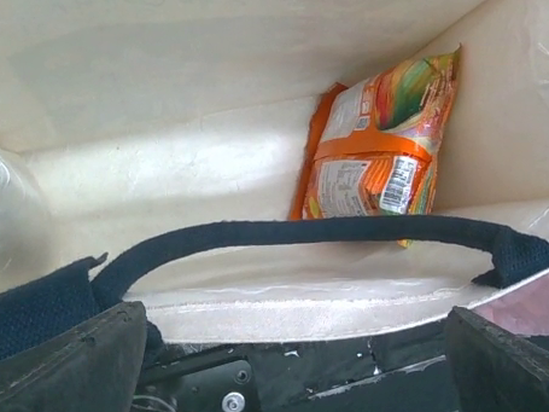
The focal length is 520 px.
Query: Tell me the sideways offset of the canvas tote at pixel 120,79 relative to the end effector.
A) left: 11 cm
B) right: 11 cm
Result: A)
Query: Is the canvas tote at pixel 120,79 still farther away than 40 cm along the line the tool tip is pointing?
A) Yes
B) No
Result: B)
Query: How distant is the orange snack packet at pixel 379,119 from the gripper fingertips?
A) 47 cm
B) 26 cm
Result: B)
